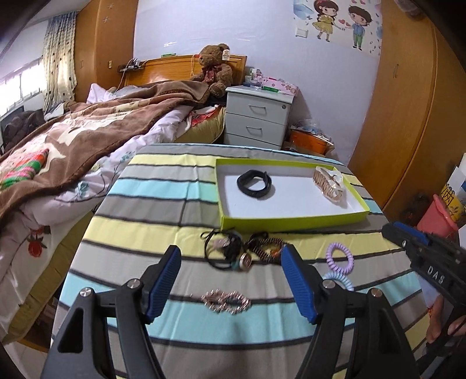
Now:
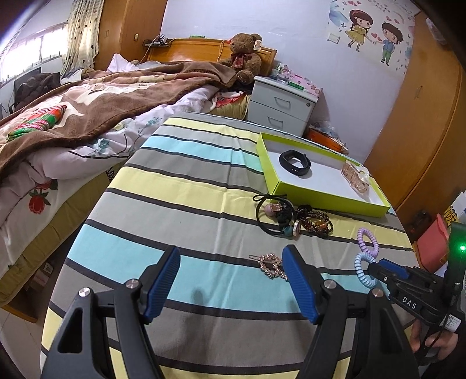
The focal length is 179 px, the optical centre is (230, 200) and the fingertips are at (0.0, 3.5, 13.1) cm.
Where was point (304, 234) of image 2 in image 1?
[256, 264]
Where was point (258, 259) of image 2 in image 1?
[203, 295]
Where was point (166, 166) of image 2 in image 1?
[127, 212]
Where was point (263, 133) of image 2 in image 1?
[219, 159]
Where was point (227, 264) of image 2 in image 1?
[175, 303]
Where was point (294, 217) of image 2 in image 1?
[243, 249]
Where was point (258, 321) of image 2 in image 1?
[203, 351]
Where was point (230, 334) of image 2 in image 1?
[177, 363]
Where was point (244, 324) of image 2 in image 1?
[190, 353]
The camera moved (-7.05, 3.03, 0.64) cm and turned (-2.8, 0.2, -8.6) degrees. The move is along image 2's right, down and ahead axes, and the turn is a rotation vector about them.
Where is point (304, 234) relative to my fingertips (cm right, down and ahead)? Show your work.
In image 1: (256, 264)
Lens distortion: too large to triangulate
Estimated depth ≈ 20.5 cm
Right of the camera ≈ 9.1 cm
Down from the camera ≈ 4.1 cm
From the fingertips = (right, down, depth) - fingertips = (9.1, 4.1, 20.5) - (0.0, 3.5, 13.1) = (9.1, 0.6, 7.4) cm
Between the fingers? no
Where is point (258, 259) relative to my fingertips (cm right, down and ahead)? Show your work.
In image 1: (203, 295)
Lens distortion: too large to triangulate
Estimated depth ≈ 16.9 cm
Right of the camera ≈ 2.8 cm
Down from the camera ≈ 5.8 cm
From the fingertips = (right, down, depth) - fingertips = (2.8, 5.8, 16.9) - (0.0, 3.5, 13.1) = (2.8, 2.3, 3.8) cm
Between the fingers? no
